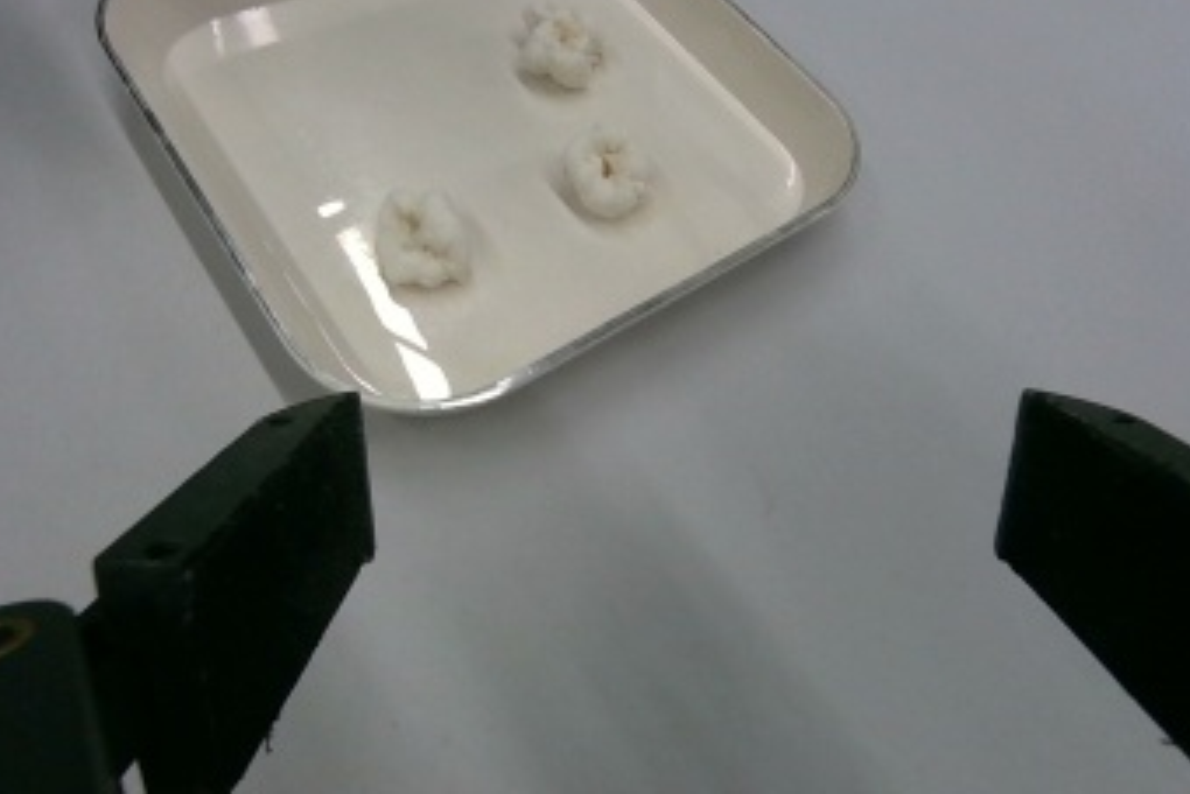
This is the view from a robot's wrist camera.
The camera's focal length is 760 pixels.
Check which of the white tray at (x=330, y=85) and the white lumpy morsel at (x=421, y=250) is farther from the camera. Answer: The white tray sits farther back.
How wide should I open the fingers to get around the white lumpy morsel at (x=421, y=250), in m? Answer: That'd be about 0.021 m.
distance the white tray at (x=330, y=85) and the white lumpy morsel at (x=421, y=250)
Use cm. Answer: Roughly 6.6 cm.
